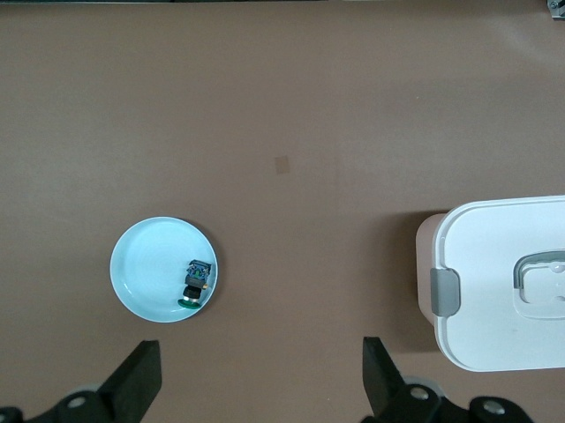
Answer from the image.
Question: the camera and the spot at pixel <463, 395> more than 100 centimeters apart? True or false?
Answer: False.

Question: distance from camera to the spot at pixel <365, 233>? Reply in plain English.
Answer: Along the camera's viewing axis, the spot at pixel <365, 233> is 60.6 centimeters out.

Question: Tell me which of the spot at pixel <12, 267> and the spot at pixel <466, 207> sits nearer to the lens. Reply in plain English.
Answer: Between the spot at pixel <12, 267> and the spot at pixel <466, 207>, the one that comes first in depth is the spot at pixel <466, 207>.

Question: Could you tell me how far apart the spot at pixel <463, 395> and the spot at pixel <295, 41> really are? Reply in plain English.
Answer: The Euclidean distance from the spot at pixel <463, 395> to the spot at pixel <295, 41> measures 70.4 centimeters.

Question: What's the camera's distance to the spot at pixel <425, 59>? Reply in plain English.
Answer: The distance between the lens and the spot at pixel <425, 59> is 59.1 centimeters.

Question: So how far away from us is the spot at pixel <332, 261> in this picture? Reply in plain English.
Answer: The range from the camera to the spot at pixel <332, 261> is 60.8 centimeters.

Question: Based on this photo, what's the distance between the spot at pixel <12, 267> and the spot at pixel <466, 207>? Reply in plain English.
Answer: The 3D distance between the spot at pixel <12, 267> and the spot at pixel <466, 207> comes to 74.9 centimeters.

